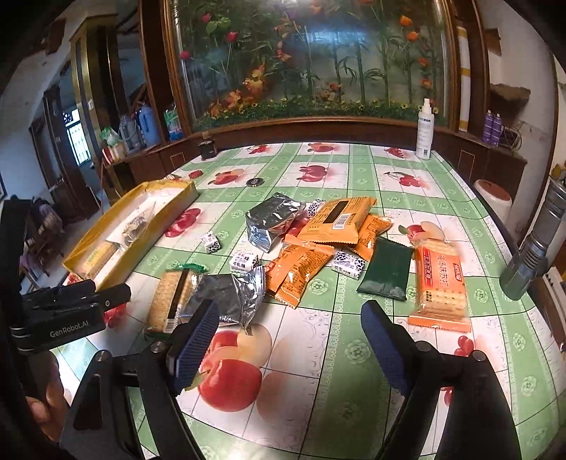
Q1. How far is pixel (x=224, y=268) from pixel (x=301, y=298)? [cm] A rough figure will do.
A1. about 11 centimetres

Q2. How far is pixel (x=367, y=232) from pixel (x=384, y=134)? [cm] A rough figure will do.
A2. about 113 centimetres

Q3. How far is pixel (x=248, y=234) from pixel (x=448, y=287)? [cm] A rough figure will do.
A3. about 25 centimetres

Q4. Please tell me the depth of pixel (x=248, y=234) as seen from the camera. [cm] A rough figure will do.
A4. about 29 centimetres

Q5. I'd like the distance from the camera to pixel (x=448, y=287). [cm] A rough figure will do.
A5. about 17 centimetres

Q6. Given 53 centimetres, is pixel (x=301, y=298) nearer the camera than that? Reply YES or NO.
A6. YES

